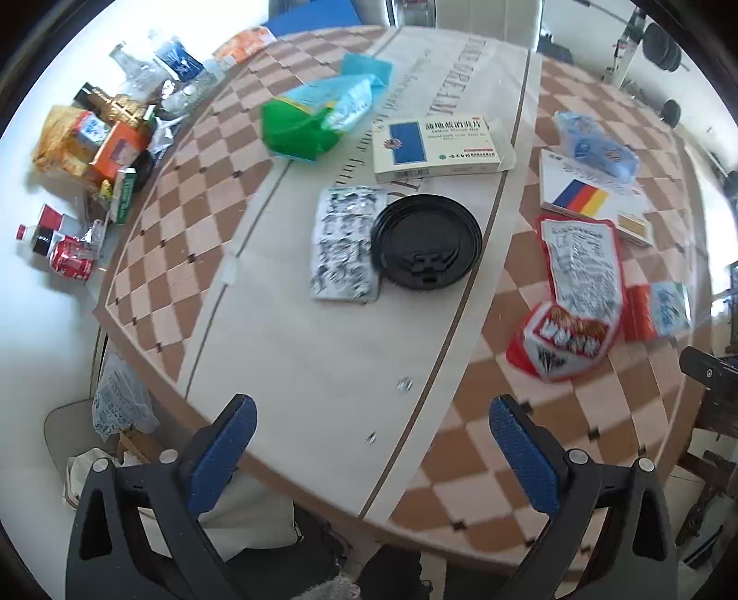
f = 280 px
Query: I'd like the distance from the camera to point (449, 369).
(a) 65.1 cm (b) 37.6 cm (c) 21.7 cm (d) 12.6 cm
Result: c
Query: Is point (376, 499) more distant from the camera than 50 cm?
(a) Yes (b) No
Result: b
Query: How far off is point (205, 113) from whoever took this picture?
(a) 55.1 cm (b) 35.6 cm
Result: b
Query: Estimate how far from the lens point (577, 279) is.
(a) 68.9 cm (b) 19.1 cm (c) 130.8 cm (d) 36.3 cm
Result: b
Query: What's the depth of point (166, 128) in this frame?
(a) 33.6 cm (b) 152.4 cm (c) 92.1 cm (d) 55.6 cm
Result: a
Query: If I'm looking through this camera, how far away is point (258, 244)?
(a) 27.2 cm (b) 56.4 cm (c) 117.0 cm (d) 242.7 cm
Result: a
